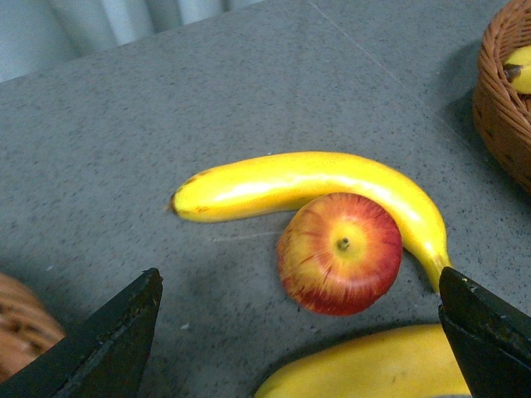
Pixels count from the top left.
- Must the end effector translate rightward to align with the red-and-yellow apple?
- yes
- Must the end effector translate rightward to align with the apple basket at pixel <502, 116>?
- yes
- Along the approach direction, how far is the apple basket at pixel <502, 116> past the fingertips?
- approximately 6 in
